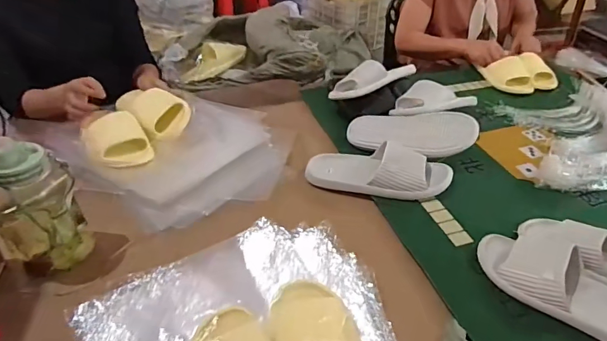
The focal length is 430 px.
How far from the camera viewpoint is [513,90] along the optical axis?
46.14 inches

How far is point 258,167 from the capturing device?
903 mm

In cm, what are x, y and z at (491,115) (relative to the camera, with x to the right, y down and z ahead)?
(49.2, -14.3, 108.0)

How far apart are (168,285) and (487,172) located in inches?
26.26

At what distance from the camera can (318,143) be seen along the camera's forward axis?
0.99 m

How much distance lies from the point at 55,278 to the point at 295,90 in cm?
71.5

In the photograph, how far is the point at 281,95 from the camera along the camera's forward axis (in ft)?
3.81

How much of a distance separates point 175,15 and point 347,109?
1.73 metres

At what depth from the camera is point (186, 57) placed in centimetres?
132.9

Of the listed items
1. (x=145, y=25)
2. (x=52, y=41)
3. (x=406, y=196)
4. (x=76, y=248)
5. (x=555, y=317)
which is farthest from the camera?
(x=145, y=25)

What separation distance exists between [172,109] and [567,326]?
2.779ft

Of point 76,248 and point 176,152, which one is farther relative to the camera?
point 176,152

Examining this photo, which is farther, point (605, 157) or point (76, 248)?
point (605, 157)

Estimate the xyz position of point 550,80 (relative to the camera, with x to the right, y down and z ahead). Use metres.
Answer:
(0.726, -0.266, 1.198)

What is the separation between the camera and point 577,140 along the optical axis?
95.9 cm

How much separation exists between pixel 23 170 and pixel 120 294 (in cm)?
21.1

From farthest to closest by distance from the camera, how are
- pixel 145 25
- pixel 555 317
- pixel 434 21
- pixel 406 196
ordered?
pixel 145 25 → pixel 434 21 → pixel 406 196 → pixel 555 317

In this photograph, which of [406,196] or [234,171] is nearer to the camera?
[406,196]

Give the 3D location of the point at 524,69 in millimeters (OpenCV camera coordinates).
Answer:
(635, -291, 1179)

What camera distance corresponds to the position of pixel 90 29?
1.17 meters

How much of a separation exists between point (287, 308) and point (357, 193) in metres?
0.31

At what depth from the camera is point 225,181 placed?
2.857 ft

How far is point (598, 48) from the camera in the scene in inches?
53.63
